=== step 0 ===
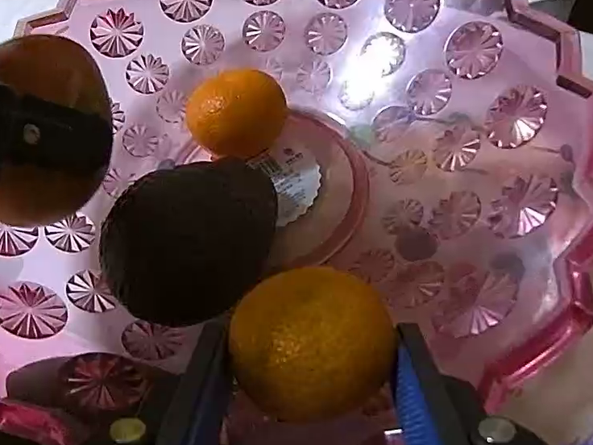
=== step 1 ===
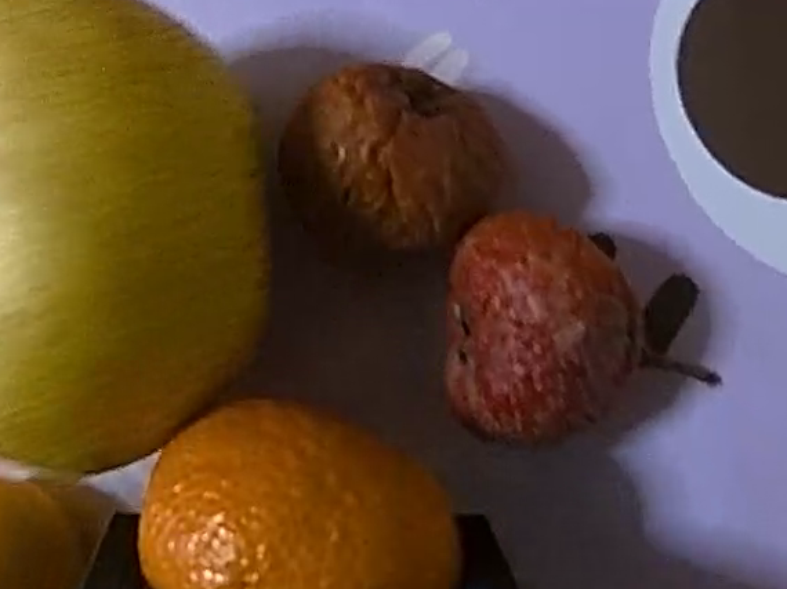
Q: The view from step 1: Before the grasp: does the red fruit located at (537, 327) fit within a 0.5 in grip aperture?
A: No.
